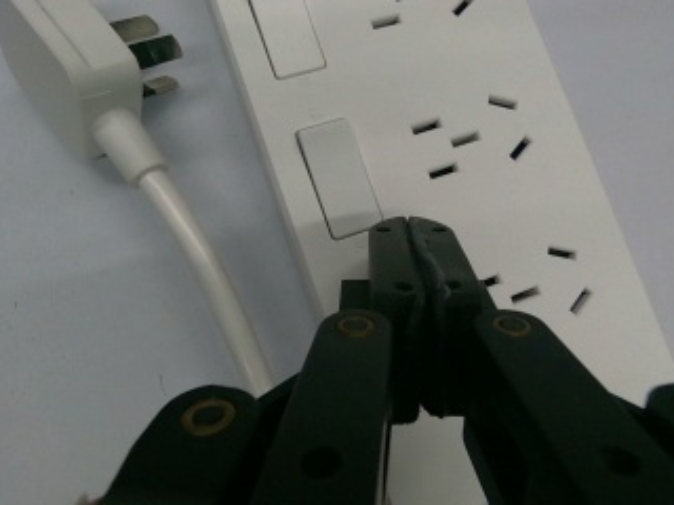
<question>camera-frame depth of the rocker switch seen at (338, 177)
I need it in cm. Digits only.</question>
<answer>11.6</answer>
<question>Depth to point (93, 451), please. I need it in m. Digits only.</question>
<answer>0.126</answer>
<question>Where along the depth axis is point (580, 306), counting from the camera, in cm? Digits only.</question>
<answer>11.6</answer>
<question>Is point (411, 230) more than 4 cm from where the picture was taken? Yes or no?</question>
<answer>Yes</answer>
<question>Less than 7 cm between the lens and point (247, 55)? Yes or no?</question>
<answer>No</answer>
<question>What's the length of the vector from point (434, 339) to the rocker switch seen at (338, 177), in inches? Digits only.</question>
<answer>2.1</answer>
